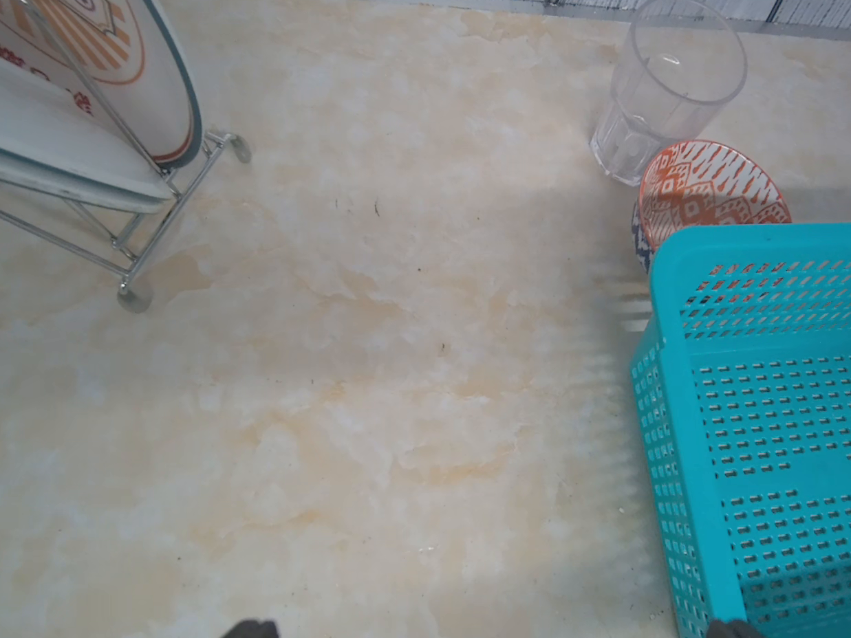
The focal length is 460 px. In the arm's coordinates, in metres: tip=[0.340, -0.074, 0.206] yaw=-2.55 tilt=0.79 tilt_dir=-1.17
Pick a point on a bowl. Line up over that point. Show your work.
Bowl: pixel (711, 181)
Spot straight below the gripper: (414, 557)
Error right in the image: about 0.200 m
Error up in the image: about 0.238 m
Image right, in the arm's axes = (cos(yaw), sin(yaw)) = (cos(-2.55), sin(-2.55)) = (-0.830, -0.558)
Image up, in the arm's axes = (-sin(yaw), cos(yaw)) = (0.558, -0.830)
Move = error right * image right + error up * image up = 0.200 * (-0.830, -0.558) + 0.238 * (0.558, -0.830) = (-0.033, -0.309) m
New position = tip + move = (0.340, -0.074) + (-0.033, -0.309) = (0.307, -0.383) m
Length of the move = sqrt((-0.033)^2 + (-0.309)^2) = 0.311 m
Already lined up (within 0.02 m)? 0.311 >= 0.02, so no
